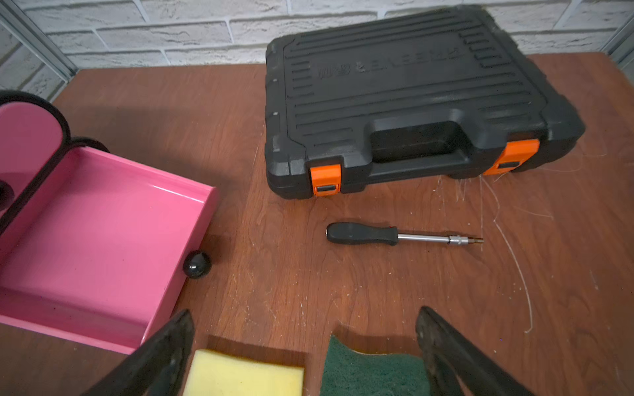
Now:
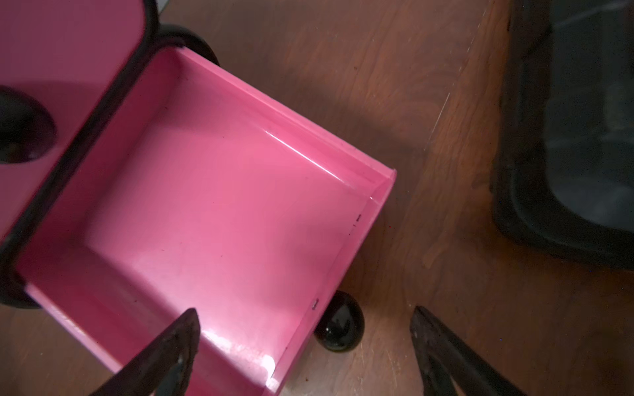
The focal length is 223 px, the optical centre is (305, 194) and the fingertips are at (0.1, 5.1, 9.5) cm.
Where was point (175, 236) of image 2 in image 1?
[85, 257]
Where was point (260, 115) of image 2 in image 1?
[141, 175]
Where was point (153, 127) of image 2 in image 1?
[59, 196]
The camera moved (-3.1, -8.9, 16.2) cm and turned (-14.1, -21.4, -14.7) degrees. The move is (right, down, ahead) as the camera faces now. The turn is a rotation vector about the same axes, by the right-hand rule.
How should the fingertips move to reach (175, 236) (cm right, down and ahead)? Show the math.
Match in image 1: (85, 257)
Lens distortion: small
Corrected for the turn = (85, 257) rotated by (14.1, 21.4, 14.7) degrees = (210, 158)
Parallax in y = 158 − 236 = -78 px
Pixels from centre = 158 − 194 = -36 px
Depth = (focal length × move down − pixels from centre × move ahead) ÷ parallax = (223 × (-8.9) − (-36) × 16.2) ÷ (-78) = (-1984.7 − (-583.2)) ÷ (-78) = -1401.5 ÷ (-78) = 18.0 cm
Right of the camera ≈ -10.6 cm
Down from the camera ≈ 3.2 cm
From the fingertips = (right, down, depth) − fingertips = (-10.6, 3.2, 18.0) − (0.1, 5.1, 9.5) = (-10.7, -1.9, 8.5) cm
Would closing now pinch that exact spot? no
